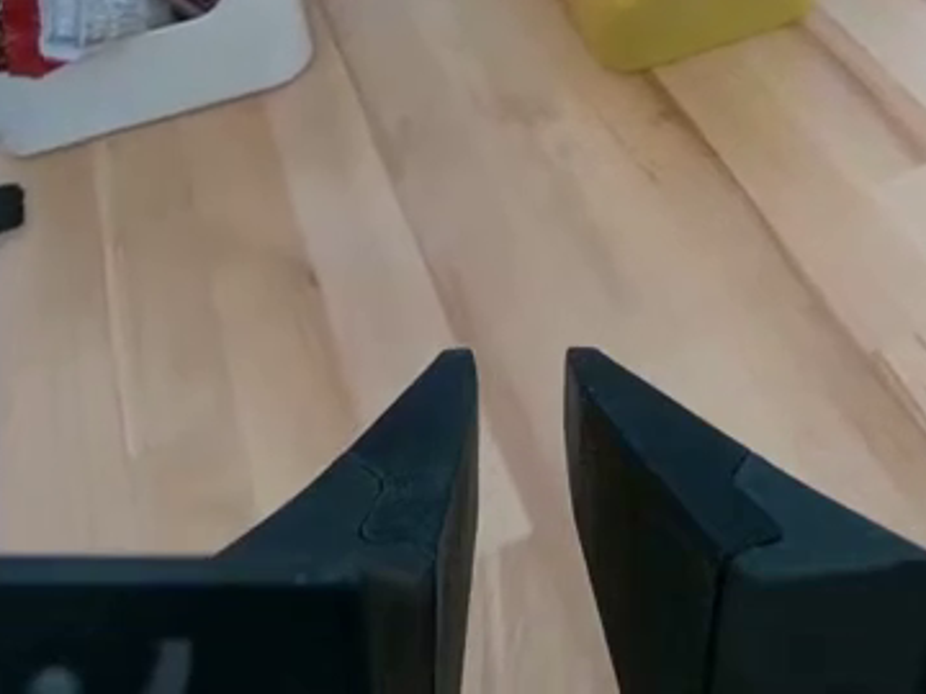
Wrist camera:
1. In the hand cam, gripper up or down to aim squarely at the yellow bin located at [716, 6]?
It has to go up to point at the yellow bin located at [716, 6].
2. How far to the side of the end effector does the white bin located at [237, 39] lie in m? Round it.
Looks like 0.11 m to the left.
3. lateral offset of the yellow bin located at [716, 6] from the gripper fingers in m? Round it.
0.11 m to the right or so.
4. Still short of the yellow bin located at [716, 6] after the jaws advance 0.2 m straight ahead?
Yes.
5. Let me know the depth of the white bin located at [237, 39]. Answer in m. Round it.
About 0.41 m from the camera.
